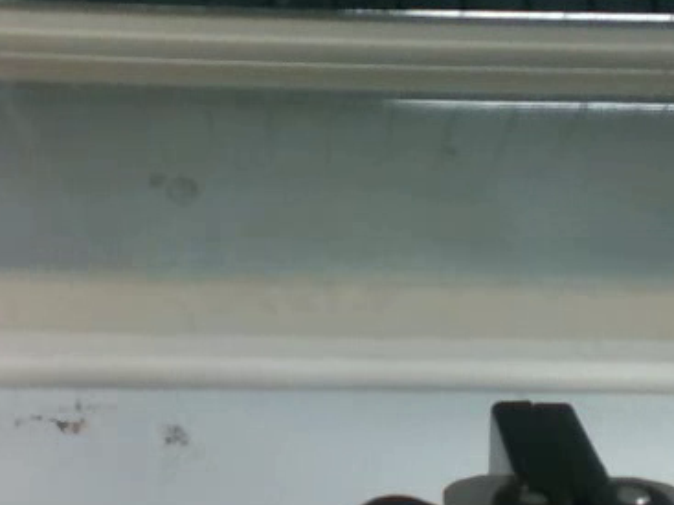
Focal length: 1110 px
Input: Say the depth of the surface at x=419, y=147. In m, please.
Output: 0.406 m
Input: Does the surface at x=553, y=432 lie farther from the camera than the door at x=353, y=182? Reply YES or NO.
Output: NO
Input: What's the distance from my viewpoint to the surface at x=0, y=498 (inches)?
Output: 13.2 in
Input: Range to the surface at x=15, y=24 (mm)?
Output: 389 mm
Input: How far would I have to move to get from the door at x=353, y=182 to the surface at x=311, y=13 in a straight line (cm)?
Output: 6.1 cm
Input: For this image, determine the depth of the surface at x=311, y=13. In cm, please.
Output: 39.0 cm
